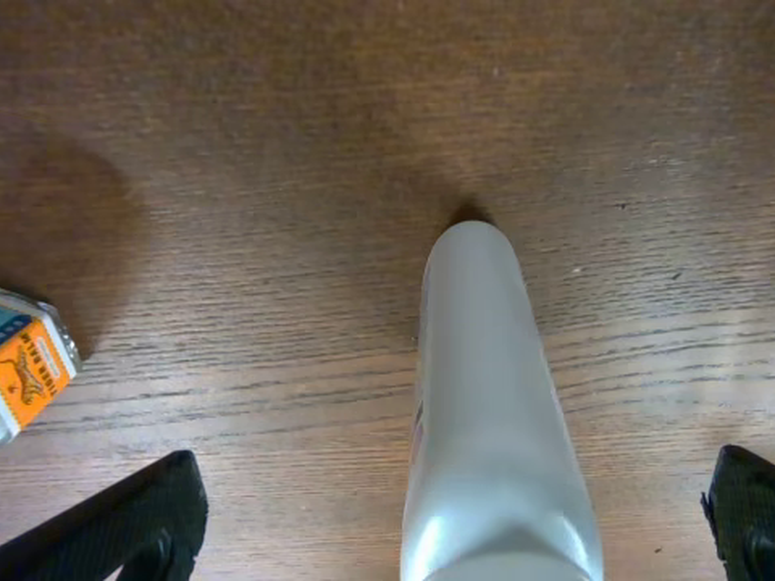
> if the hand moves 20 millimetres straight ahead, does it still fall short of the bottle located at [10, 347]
Yes.
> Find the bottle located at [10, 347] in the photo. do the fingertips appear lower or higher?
Lower.
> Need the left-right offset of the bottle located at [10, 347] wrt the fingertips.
Left: 124 millimetres.
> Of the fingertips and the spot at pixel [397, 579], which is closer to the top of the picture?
The fingertips.
